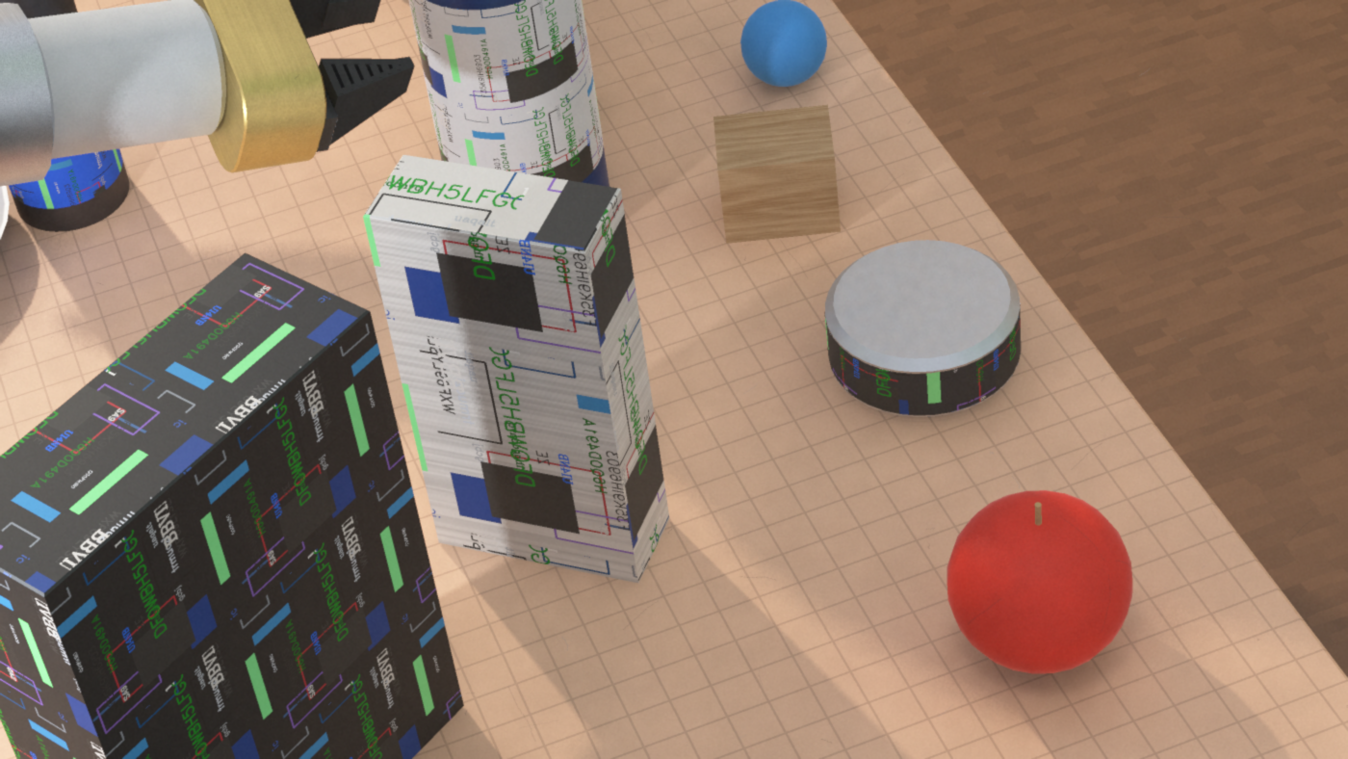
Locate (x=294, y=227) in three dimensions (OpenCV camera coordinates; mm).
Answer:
(-184, -73, 1345)

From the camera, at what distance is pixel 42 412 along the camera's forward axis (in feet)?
4.16

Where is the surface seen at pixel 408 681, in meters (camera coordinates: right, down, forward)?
(-0.102, 0.117, 1.074)

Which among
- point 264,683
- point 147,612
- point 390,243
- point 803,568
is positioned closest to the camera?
point 147,612

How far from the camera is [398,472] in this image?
3.337ft

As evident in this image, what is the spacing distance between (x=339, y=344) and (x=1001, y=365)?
35.2cm

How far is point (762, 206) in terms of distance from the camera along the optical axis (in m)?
1.29

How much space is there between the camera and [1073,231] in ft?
7.50

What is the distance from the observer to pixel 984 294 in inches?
47.58

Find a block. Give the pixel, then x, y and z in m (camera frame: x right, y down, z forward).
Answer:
(777, 173), at (0.048, -0.094, 1.277)

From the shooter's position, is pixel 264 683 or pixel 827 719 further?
pixel 827 719

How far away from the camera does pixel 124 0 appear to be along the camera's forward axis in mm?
1500

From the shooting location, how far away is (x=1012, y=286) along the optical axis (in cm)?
121.3

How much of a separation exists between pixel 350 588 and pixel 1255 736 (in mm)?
349

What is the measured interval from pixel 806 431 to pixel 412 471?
17.3 cm

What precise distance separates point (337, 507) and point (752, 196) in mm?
355

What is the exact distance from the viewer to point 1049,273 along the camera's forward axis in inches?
88.69

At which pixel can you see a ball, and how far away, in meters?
(784, 42), 1.355 meters

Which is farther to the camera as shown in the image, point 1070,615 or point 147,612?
point 1070,615
